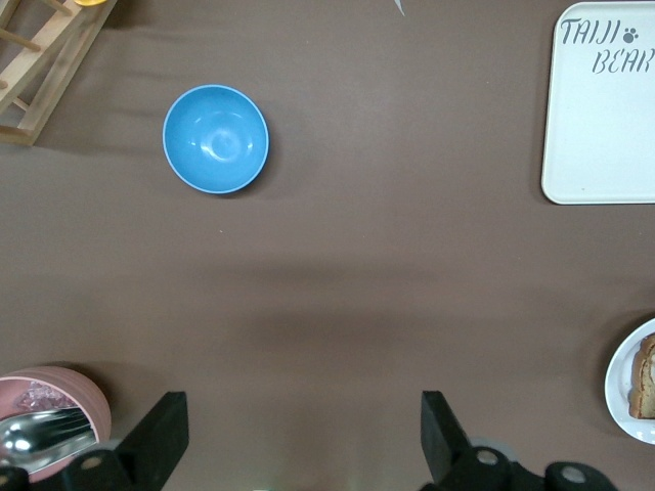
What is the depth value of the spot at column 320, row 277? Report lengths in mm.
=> 590
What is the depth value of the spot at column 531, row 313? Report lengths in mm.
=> 604
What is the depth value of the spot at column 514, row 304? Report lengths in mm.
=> 601
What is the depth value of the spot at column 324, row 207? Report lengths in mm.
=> 571
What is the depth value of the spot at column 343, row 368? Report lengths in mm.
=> 616
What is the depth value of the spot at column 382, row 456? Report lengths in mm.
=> 645
